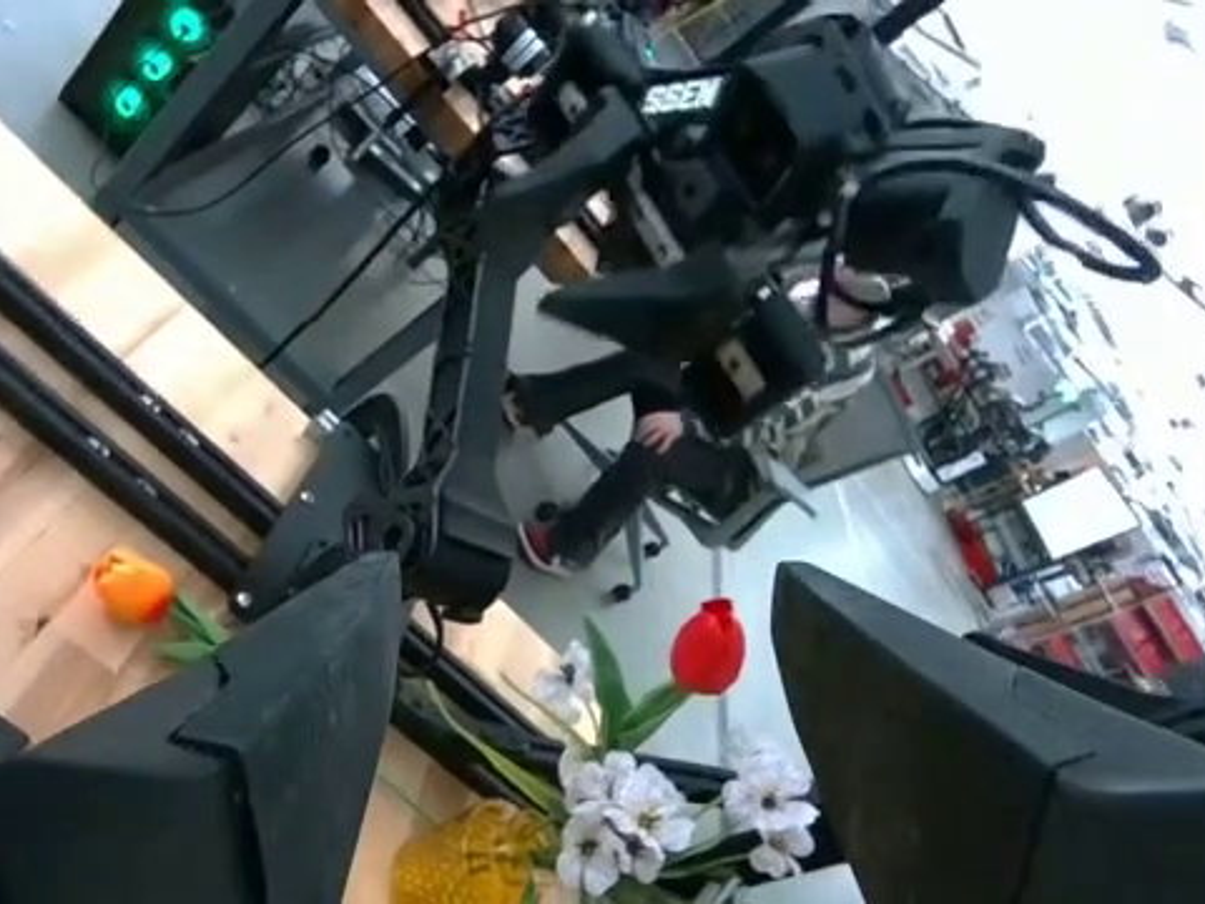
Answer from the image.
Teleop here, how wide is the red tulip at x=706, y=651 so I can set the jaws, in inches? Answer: 1.2 in
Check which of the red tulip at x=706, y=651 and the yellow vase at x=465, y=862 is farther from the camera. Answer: the yellow vase
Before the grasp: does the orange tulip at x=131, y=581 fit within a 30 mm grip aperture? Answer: no
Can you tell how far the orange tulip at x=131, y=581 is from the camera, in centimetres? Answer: 44.9 cm
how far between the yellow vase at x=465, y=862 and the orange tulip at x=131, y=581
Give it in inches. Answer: 10.2 in
